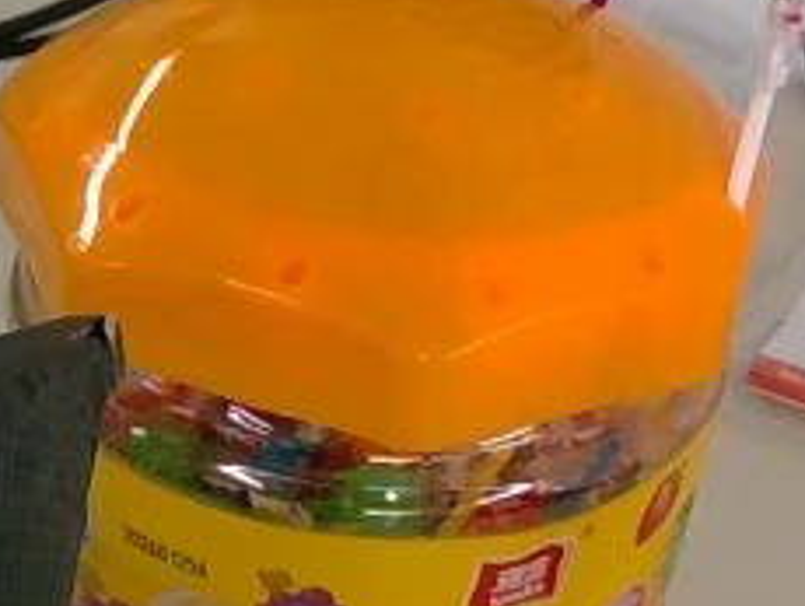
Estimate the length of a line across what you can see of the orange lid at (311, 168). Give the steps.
Actual size: about 13.3 cm
Edge pixels: (12, 80), (737, 293)
Apparent size = sqrt((737 - 12)^2 + (293 - 80)^2) = 756 px
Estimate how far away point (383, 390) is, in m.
0.210
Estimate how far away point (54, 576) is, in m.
0.089
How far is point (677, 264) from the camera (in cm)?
22.8
